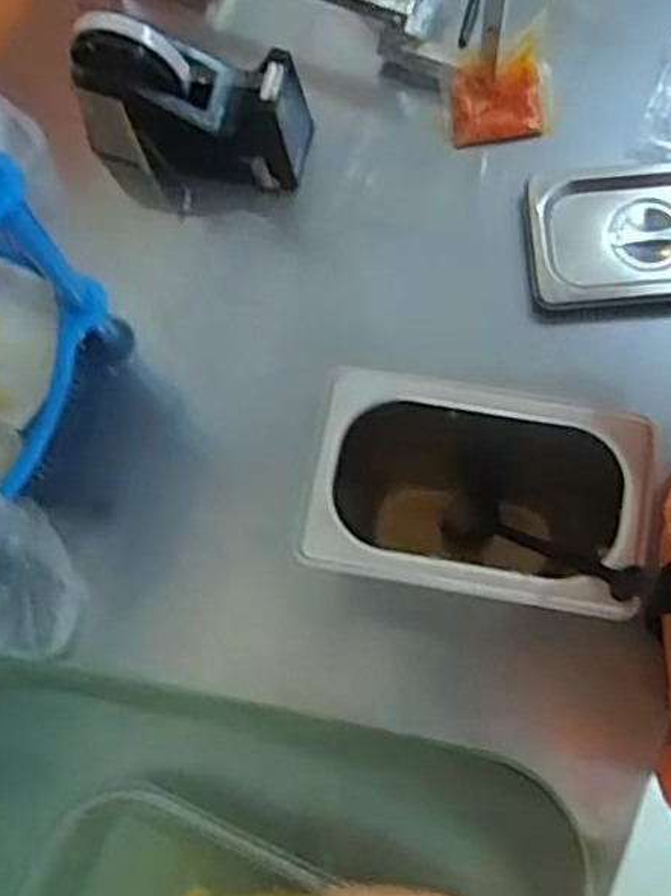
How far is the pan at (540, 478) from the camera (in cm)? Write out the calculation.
Edges: (314, 461), (655, 524)
True size ~ 20.9 cm
Size in pixels = sqrt((655 - 314)**2 + (524 - 461)**2) = 347 px
Focal length ~ 840 px
Depth = focal length * true size / size in pixels = 840 * 20.9 / 347 = 50.6 cm
